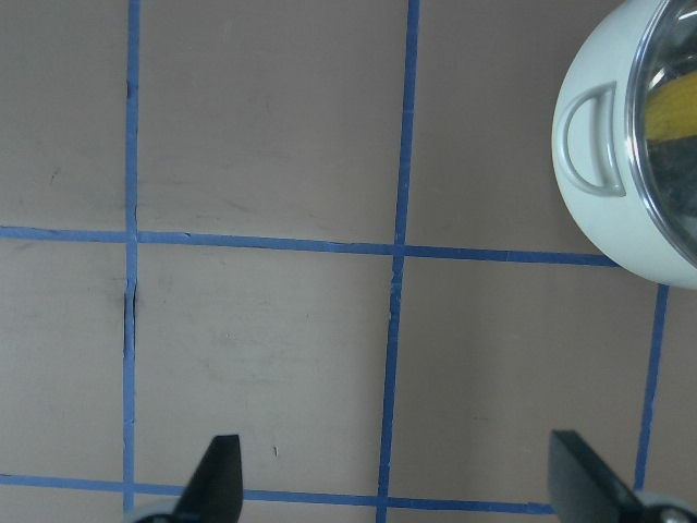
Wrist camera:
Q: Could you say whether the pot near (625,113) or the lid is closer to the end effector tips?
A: The pot.
